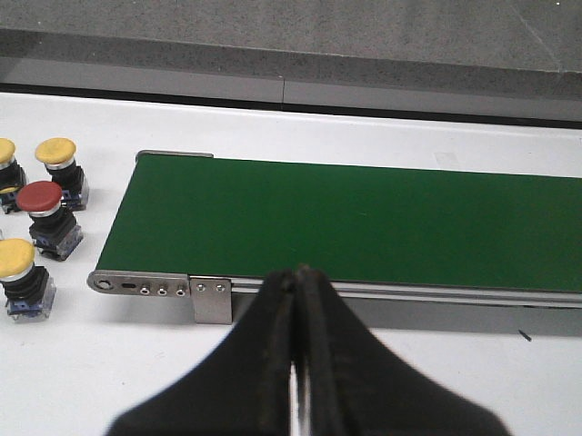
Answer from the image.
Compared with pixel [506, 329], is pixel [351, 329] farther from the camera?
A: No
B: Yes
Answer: A: No
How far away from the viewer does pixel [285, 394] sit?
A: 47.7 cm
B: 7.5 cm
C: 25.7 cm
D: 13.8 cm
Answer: B: 7.5 cm
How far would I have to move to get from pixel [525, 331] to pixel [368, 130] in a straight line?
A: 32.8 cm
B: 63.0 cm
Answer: A: 32.8 cm
